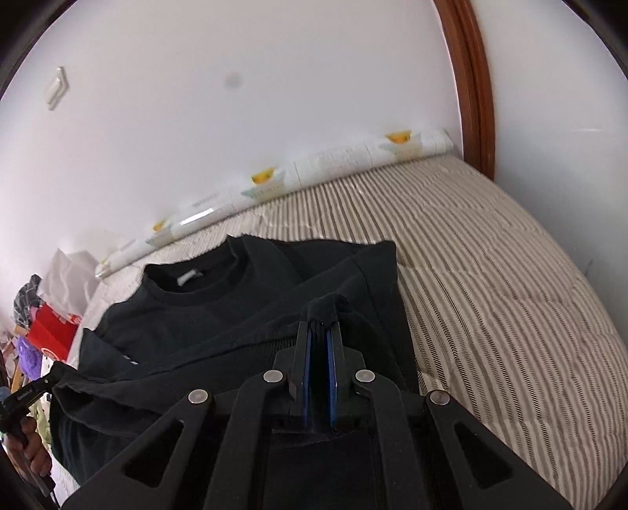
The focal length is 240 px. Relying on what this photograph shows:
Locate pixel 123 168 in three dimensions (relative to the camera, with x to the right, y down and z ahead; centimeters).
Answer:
(-40.2, -20.3, 34.9)

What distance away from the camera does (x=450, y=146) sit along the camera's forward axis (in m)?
0.343

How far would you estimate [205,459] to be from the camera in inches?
1.85

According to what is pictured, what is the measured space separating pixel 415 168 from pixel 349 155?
0.110m

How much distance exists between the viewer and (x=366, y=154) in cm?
36.0

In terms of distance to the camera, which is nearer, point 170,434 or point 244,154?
point 170,434

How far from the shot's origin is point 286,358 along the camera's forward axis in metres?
0.092

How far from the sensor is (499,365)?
13.3 cm

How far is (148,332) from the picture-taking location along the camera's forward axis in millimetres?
248

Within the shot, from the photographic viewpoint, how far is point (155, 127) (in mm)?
317

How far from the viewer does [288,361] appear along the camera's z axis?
0.295ft

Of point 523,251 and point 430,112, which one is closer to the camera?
point 523,251

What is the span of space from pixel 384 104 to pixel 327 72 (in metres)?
0.113

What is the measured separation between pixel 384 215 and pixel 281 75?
0.931 ft

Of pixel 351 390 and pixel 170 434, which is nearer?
pixel 170 434

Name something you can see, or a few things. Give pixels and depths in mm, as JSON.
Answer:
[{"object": "collar", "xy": [196, 283], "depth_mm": 284}]

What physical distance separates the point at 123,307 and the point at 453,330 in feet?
1.409

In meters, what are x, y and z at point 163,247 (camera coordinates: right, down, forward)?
(-0.320, -0.041, 0.431)
